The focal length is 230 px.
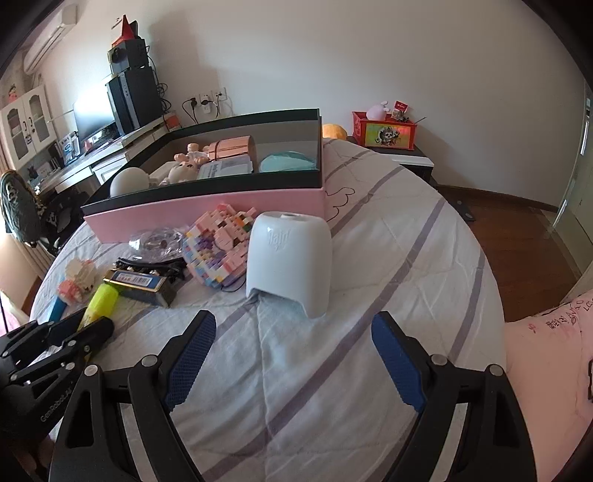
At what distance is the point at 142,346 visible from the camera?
0.414 ft

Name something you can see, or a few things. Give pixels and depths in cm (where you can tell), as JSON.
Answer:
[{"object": "white plastic housing", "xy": [289, 259], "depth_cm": 11.8}, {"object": "pink box", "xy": [208, 211]}]

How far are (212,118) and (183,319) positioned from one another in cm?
139.7

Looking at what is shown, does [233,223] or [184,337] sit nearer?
[184,337]

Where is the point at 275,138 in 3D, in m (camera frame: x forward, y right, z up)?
(0.340, -0.027, 0.189)

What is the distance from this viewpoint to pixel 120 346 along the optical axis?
125 mm

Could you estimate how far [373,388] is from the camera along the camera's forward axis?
0.10 meters

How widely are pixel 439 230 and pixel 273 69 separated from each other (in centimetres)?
129.4

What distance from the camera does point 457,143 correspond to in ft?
3.73

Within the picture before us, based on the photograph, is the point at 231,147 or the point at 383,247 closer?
the point at 383,247

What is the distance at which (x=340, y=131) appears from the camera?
98.6 cm

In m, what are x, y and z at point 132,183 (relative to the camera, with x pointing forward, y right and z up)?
(0.185, -0.164, 0.072)

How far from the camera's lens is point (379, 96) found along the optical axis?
102.9 cm

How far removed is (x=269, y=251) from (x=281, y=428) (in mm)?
94

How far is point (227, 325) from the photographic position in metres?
0.14

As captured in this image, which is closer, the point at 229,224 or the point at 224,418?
the point at 224,418

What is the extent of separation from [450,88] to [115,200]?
1.68m

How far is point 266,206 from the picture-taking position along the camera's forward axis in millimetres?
164
